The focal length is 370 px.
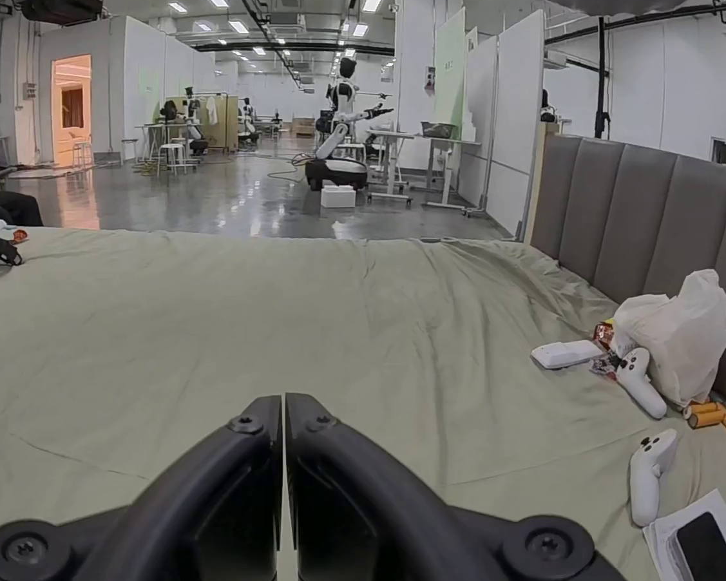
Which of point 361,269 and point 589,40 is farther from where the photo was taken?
point 589,40

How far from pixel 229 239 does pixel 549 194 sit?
921 mm

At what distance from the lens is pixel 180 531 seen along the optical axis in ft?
0.168

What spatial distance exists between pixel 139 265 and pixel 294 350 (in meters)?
0.467

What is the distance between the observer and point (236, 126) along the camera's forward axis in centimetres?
599.1

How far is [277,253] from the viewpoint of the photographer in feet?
2.899

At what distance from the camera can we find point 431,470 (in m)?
0.361

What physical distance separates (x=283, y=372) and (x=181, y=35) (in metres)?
7.915

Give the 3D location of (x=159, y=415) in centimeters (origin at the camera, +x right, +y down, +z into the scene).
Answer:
(-22.8, 15.4, 36.8)

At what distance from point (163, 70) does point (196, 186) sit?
149.42 inches

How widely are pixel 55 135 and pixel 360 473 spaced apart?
7863mm

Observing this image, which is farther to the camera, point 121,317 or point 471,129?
point 471,129

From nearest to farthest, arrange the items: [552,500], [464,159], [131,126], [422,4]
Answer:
[552,500], [464,159], [422,4], [131,126]

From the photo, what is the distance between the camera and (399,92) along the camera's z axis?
507.1 cm

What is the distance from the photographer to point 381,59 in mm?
6045

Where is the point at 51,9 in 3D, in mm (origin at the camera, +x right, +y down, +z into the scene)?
(-5172, -4734, 3304)

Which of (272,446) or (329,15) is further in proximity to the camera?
(329,15)

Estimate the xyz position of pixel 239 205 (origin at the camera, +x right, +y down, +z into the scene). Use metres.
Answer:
(-1.201, -0.832, 3.380)

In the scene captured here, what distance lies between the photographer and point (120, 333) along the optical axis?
1.600 feet

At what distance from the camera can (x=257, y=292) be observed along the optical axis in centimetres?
68.1

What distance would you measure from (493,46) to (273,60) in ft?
15.748

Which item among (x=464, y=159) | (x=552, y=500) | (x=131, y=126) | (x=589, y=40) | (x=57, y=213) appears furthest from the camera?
(x=589, y=40)

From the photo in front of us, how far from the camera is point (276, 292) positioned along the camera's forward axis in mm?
690
